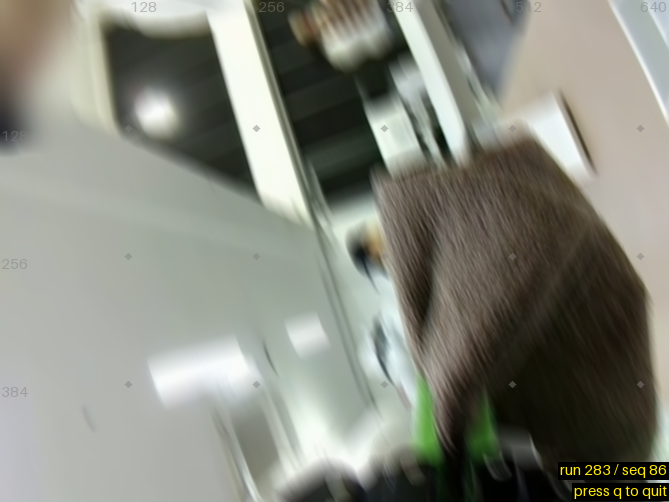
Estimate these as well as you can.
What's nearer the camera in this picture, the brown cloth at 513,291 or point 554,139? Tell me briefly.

The brown cloth at 513,291 is nearer the lens.

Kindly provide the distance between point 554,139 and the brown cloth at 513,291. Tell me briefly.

60.7 cm or so.

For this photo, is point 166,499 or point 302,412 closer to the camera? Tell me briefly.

Point 166,499 is nearer.

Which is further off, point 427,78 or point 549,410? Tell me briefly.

The more distant is point 427,78.

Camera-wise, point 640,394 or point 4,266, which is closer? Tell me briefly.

Point 640,394 is the nearer one.

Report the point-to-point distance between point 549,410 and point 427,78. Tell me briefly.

Estimated: 208.9 cm.

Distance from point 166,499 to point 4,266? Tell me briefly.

Around 128.6 cm.

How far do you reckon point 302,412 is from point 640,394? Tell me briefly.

Straight line: 401.0 cm.

